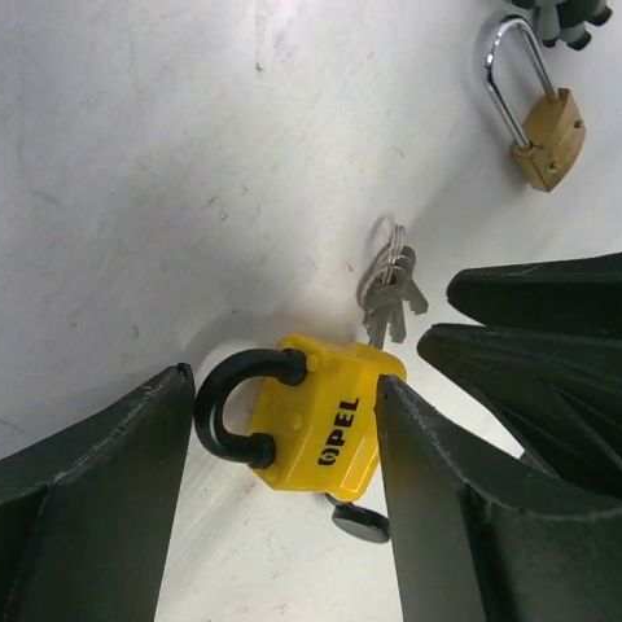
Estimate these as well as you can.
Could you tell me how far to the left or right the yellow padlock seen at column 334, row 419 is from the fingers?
Right: 1.5 cm
